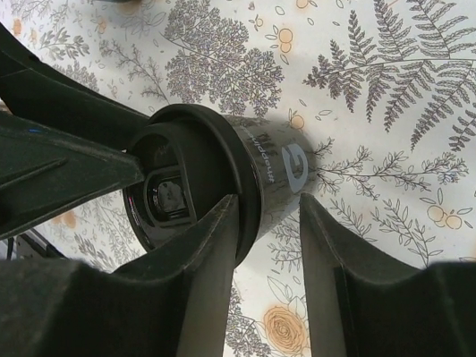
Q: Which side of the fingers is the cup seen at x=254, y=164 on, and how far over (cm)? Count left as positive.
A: 0.7
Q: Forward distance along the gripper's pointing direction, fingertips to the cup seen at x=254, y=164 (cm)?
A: 2.3
